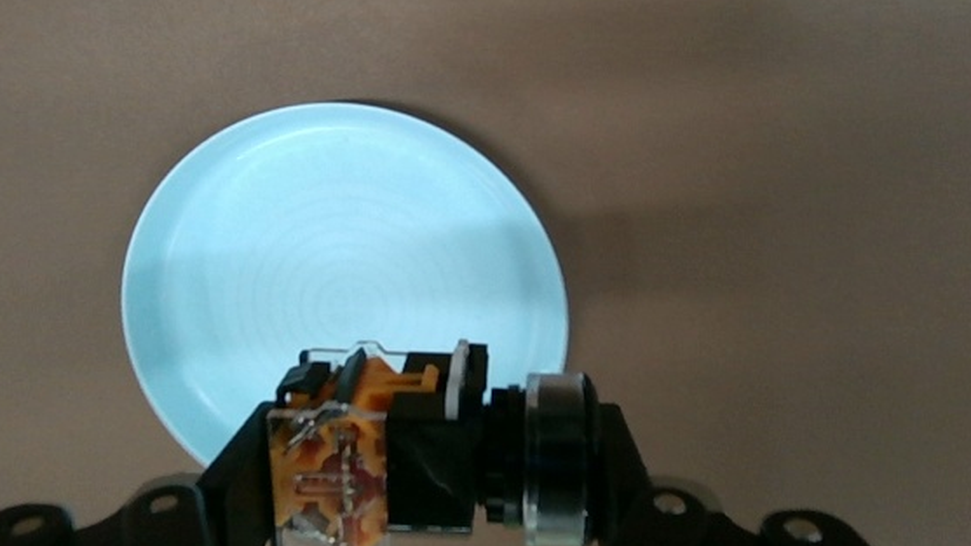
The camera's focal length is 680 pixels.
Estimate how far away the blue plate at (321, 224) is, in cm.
27.6
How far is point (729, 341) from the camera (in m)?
0.291
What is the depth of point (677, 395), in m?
0.298
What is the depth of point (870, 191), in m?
0.274
